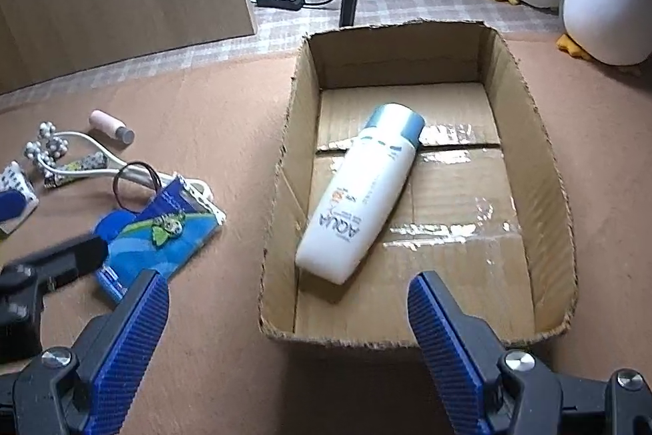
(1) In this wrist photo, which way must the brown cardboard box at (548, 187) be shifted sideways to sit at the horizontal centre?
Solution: Left.
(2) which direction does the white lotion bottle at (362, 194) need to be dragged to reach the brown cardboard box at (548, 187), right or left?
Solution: Right.
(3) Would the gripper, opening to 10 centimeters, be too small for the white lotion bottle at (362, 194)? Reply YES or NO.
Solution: NO.
